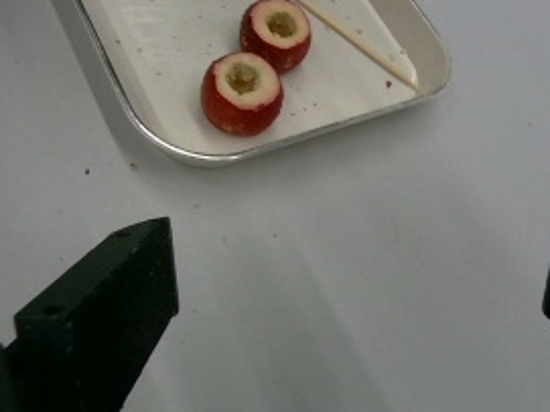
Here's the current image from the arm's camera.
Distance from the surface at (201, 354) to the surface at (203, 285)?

0.022 meters

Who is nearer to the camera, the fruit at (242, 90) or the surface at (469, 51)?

the fruit at (242, 90)

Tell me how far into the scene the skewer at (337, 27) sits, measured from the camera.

0.216 meters

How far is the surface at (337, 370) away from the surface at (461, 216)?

0.090 meters

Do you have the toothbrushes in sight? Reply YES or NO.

NO

